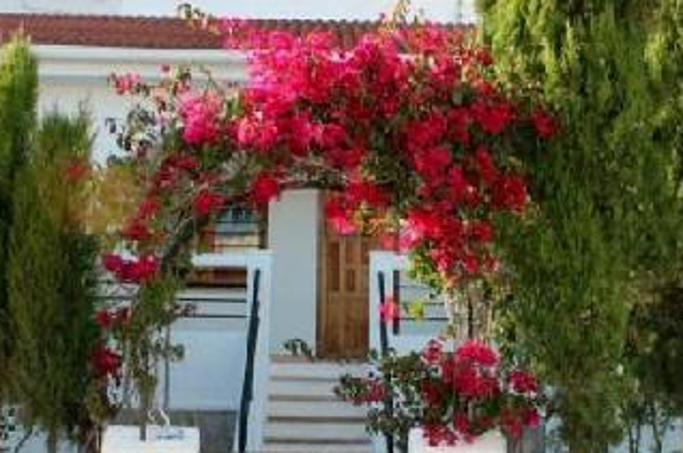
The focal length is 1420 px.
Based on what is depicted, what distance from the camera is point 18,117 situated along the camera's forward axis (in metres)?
9.09

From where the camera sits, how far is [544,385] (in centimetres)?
802

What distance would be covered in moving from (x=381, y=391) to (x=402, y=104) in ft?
5.26

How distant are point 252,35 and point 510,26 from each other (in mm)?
1456

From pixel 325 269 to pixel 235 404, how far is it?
3.96 m

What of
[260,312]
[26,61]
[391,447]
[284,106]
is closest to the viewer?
[284,106]

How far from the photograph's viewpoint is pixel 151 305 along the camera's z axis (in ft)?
26.6

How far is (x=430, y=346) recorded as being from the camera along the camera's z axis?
7.96 m

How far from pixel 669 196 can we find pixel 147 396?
10.7ft

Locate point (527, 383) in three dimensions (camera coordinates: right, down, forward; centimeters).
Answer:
(101, 85, 768)

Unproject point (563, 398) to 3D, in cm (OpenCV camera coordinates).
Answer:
(127, 98, 809)

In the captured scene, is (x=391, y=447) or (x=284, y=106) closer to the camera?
(x=284, y=106)

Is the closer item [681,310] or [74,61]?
[681,310]

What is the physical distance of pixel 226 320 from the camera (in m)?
16.6

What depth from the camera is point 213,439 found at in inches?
590

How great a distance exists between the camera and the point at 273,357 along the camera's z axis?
1605 cm

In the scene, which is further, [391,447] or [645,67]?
[391,447]

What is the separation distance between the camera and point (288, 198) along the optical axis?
18.4 meters

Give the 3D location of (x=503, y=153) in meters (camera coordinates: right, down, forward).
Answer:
(0.90, -0.41, 7.97)

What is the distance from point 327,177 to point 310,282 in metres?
10.3

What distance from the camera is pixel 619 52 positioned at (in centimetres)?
798

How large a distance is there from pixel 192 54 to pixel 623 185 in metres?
9.24

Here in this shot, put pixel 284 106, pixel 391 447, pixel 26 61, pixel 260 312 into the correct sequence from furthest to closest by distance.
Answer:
pixel 260 312 → pixel 391 447 → pixel 26 61 → pixel 284 106
